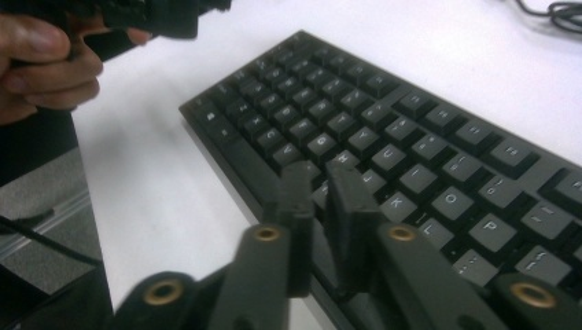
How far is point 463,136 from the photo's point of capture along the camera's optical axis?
0.152 m

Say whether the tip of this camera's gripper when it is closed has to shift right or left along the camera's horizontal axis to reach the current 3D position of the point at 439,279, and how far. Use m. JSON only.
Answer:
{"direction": "right", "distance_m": 0.018}

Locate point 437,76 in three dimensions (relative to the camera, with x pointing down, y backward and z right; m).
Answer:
(-0.065, -0.217, 0.107)

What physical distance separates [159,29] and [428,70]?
0.185m

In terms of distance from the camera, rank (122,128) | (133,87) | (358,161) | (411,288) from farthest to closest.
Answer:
(133,87), (122,128), (358,161), (411,288)

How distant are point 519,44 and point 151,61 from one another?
1.121 ft

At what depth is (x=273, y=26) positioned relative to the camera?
1.037 feet

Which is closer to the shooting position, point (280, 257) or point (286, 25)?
point (280, 257)

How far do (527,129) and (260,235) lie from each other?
183mm

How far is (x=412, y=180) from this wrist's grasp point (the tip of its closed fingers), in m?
0.059

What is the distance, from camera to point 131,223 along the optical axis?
0.196m

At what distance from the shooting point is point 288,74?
228 millimetres

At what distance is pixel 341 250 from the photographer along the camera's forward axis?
0.253ft

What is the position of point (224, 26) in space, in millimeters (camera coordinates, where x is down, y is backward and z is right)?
(-158, -341, -76)

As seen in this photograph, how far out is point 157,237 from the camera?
0.605ft

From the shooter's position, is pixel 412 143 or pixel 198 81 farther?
pixel 198 81

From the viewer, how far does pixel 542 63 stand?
0.202 meters

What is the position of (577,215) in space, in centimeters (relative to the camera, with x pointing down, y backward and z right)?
(2.0, -12.1, 11.7)

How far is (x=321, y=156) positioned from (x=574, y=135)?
140 mm

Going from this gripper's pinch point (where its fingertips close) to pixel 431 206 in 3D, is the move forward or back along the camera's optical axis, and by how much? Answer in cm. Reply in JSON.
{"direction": "forward", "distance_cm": 2.3}

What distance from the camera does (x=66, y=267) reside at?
983mm

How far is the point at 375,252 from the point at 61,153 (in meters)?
1.477

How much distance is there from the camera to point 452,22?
0.253m

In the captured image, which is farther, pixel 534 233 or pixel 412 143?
pixel 412 143

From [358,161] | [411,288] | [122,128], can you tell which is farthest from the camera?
[122,128]

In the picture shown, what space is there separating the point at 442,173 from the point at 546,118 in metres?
0.088

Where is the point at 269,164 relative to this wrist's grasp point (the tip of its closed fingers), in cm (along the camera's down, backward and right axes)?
(-0.7, -6.8, -2.1)
